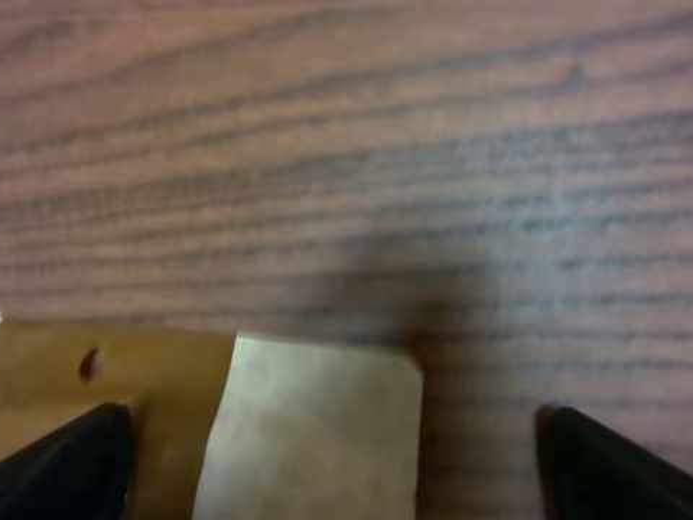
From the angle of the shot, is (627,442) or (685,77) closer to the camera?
(627,442)

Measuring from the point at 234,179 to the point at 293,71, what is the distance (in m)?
0.03

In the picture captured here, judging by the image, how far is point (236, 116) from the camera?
0.396ft

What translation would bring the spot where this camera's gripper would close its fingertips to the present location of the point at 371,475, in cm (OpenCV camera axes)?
(0.6, 1.2, 0.5)

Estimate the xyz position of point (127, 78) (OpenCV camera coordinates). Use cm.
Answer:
(-6.1, -5.0, 12.8)

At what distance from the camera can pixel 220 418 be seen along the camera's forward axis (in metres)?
0.10

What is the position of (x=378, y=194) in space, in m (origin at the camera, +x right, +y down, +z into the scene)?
(0.008, -0.016, 0.112)

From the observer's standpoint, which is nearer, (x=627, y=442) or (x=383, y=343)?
(x=627, y=442)

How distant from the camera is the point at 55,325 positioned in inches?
4.77

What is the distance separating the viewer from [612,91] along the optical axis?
4.15 inches

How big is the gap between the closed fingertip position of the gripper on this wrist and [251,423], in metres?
0.02

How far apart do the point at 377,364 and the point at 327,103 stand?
0.07 metres

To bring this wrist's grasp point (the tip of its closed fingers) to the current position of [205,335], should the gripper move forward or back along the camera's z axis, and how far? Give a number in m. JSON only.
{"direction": "forward", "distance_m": 0.019}

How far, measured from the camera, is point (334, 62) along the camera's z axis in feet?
0.39

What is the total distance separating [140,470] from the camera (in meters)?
0.10

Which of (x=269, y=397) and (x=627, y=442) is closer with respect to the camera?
(x=627, y=442)

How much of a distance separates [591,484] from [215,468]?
0.238ft

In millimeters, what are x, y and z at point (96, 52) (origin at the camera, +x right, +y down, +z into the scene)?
(-71, -59, 131)

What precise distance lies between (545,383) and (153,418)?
8.6 centimetres

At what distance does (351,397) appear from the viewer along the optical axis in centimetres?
10.5

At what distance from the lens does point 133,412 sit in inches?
4.14

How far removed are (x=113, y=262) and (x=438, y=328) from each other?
0.277ft

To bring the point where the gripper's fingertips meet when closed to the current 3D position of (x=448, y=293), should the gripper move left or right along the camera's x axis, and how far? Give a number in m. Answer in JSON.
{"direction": "right", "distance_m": 0.024}

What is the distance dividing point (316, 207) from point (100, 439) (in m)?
0.07

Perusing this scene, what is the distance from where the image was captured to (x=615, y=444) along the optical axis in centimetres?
7.5
